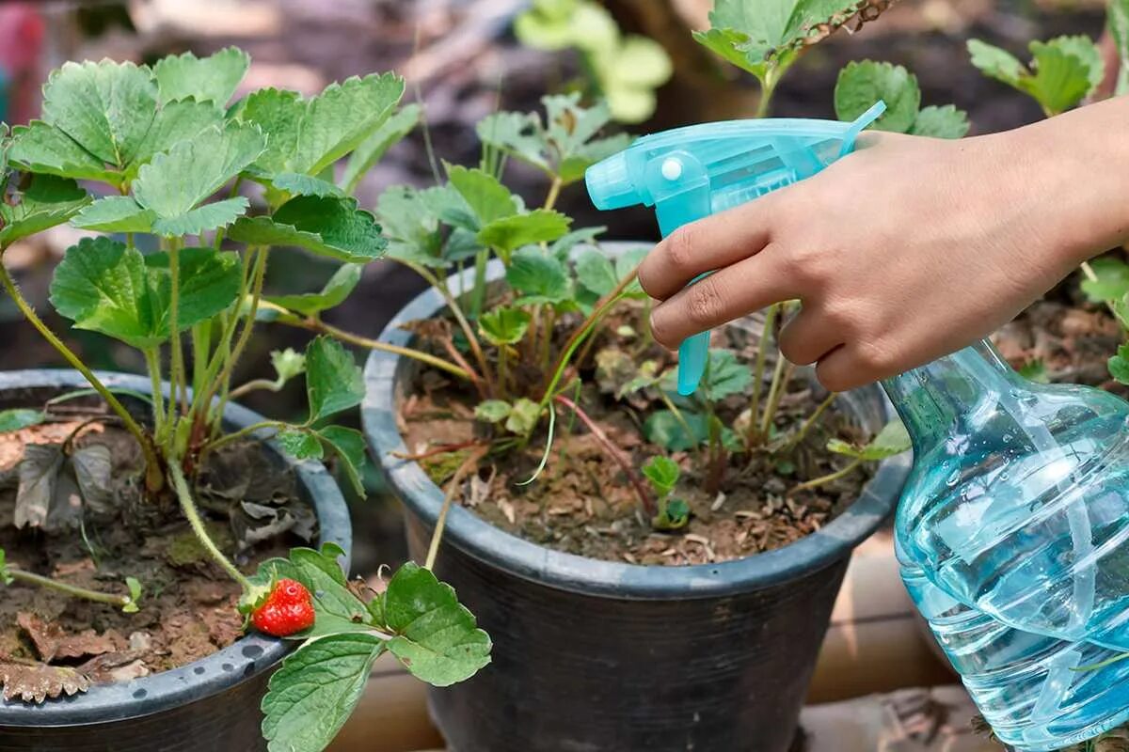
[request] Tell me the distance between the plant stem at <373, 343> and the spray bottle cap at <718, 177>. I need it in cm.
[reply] 21 centimeters.
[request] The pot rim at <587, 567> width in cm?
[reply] 18 centimeters.
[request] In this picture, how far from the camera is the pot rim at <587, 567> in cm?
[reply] 75 centimeters.
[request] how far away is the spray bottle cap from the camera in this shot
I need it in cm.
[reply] 68 centimeters.
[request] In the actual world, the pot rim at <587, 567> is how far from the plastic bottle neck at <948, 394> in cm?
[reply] 15 centimeters.
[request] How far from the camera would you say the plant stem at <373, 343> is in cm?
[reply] 83 centimeters.
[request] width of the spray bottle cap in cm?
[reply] 10 centimeters.
